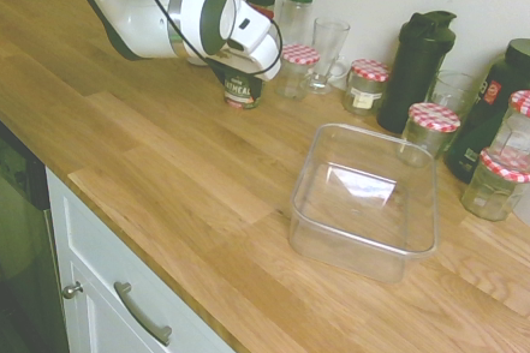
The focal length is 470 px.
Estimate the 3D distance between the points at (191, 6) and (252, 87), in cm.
28.1
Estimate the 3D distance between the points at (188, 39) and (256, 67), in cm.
19.1
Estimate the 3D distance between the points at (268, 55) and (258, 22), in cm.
5.5
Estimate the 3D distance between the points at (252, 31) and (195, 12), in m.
0.144
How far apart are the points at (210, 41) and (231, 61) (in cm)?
19.7
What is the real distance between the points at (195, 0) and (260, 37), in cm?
15.0
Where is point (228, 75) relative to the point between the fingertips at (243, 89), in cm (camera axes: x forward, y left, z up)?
0.4, 2.8, 3.0
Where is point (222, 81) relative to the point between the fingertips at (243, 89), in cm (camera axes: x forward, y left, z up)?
0.0, 4.1, 1.7
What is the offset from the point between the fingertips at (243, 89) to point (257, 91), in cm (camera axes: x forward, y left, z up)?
-5.0, -2.3, -1.4
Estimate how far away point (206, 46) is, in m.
0.642
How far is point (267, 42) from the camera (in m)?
0.756
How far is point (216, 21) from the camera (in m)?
0.630
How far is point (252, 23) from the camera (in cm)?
74.0
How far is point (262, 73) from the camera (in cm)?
79.6
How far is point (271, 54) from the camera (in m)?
0.765
